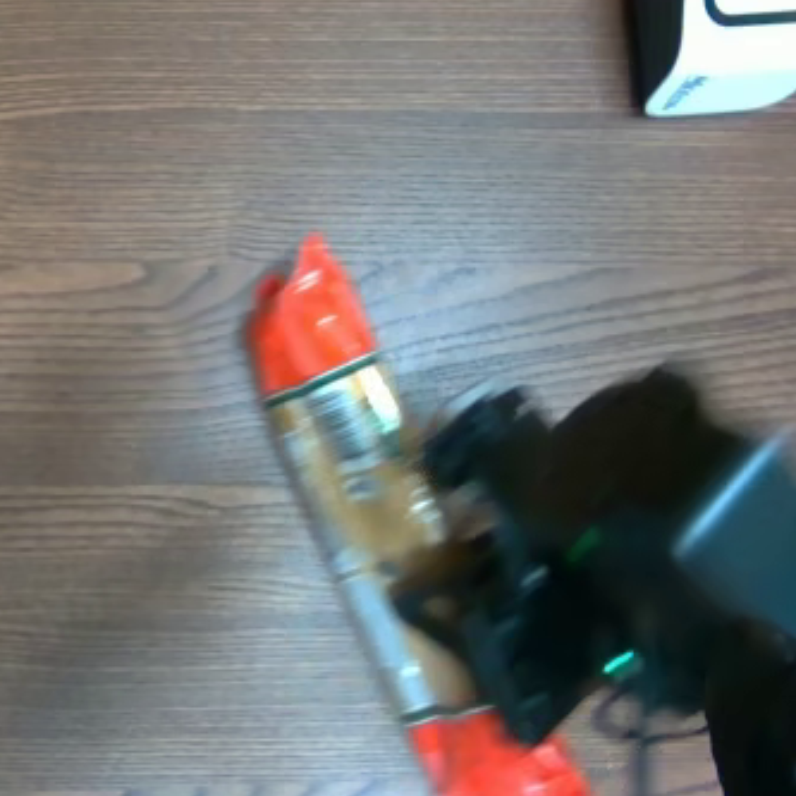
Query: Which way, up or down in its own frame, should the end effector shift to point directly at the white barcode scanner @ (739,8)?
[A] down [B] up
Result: [B]
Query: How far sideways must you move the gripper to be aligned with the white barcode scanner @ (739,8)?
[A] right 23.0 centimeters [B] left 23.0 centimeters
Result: [A]
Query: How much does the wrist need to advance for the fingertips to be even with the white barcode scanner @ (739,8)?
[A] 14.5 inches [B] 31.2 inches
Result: [A]
